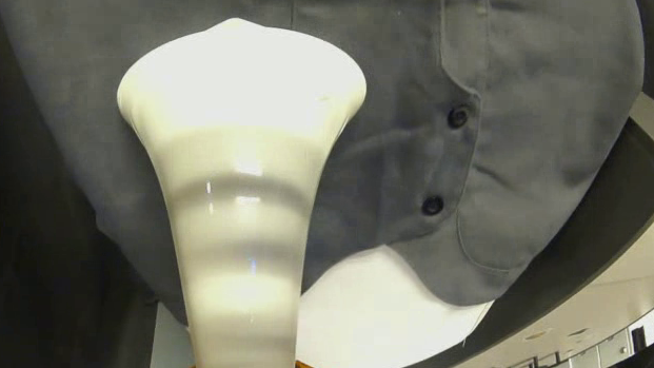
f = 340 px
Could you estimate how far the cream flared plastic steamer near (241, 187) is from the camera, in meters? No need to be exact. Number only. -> 0.11
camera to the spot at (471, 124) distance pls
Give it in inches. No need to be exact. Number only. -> 8
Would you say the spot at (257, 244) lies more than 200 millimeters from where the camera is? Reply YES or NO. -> NO
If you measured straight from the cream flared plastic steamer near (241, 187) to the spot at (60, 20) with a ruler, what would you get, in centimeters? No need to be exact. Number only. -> 15
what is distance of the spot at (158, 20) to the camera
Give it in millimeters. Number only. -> 144
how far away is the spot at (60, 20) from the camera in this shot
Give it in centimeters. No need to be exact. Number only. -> 12
